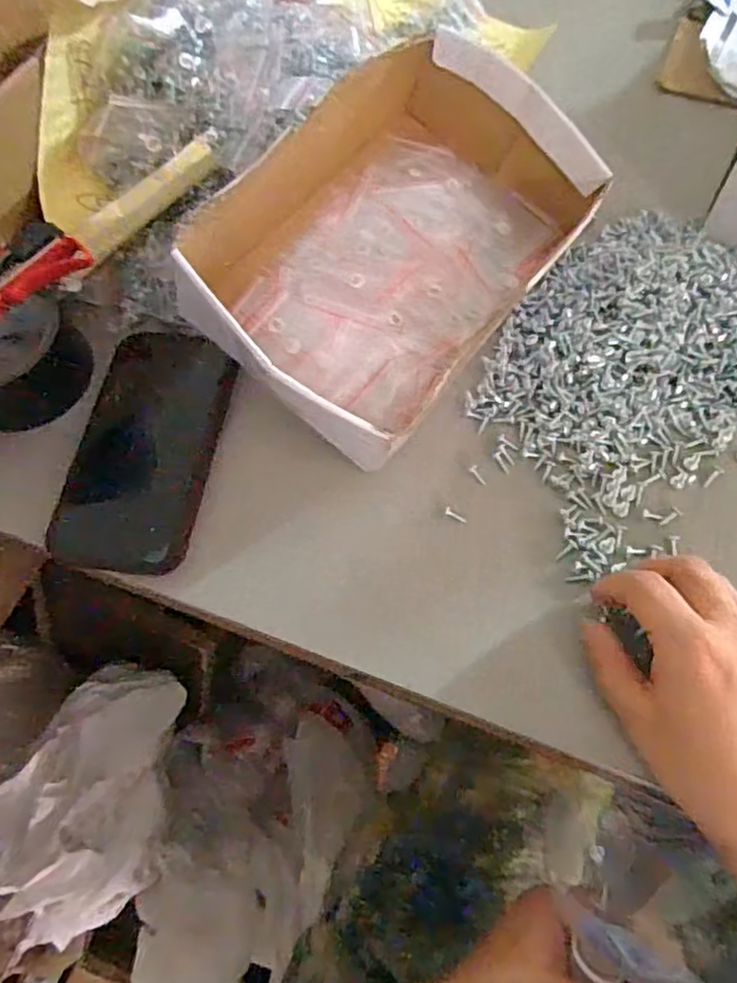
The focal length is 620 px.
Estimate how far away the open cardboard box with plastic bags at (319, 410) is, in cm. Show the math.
Endpoints: (519, 69), (257, 378)
Actual span ≈ 25.6 cm
Apparent span = sqrt((519 - 257)^2 + (378 - 69)^2) = 405 px
Depth = focal length * actual span / apparent span = 620 * 25.6 / 405 = 39.2 cm
